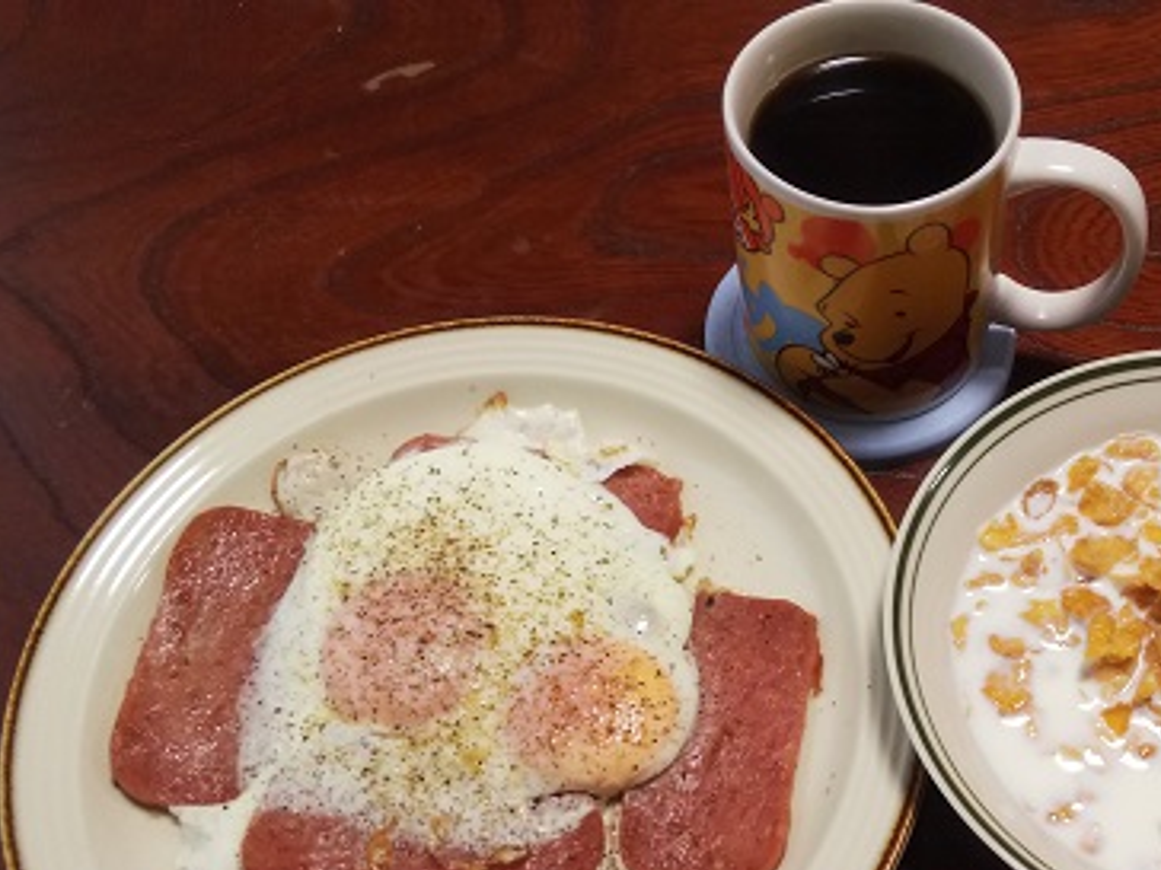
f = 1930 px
(1) What is the distance between the camera and the sliced luncheon meat at (728, 753), in cm? A rough figure will do. Tell me briefly.
Solution: That's 49cm.
(2) Tell me how far into the scene the fried egg at (473, 648) sits, measured from the camera. (Unit: cm) A rough figure will do. Tell me briefly.
Solution: The fried egg at (473, 648) sits about 51cm away.
(3) distance camera the spot at (250, 457)
(Unit: cm) A rough figure will do. Tell me briefly.
Solution: 53cm from the camera.
(4) what is distance of the spot at (661, 94) to the camera
(Unit: cm) A rough figure will do. Tell me briefly.
Solution: It's about 63cm away.
(5) Estimate depth: the spot at (413, 562). (Unit: cm) A rough figure will do. Tell me briefly.
Solution: The camera is 52cm from the spot at (413, 562).
(6) What depth would a depth sensor at the camera report for the spot at (199, 546), in cm? A rough figure will do. Tell me briefly.
Solution: Estimated at 52cm.
(7) How distant is the sliced luncheon meat at (728, 753) from the fried egg at (473, 648), in cm? A rough figure will do. Tell me briefly.
Solution: I'd say 7cm.
